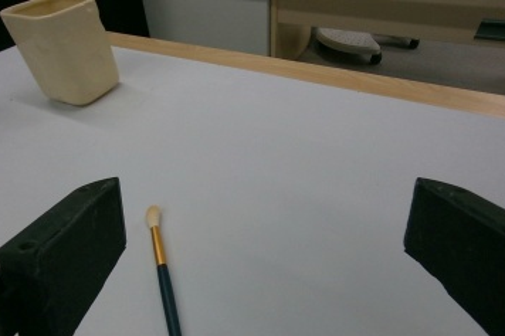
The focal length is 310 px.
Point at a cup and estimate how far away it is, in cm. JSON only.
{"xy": [56, 30], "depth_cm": 32.1}
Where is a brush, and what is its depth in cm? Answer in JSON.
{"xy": [153, 213], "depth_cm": 24.3}
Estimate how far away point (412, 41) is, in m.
1.781
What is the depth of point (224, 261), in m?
0.216
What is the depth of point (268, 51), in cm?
150.1
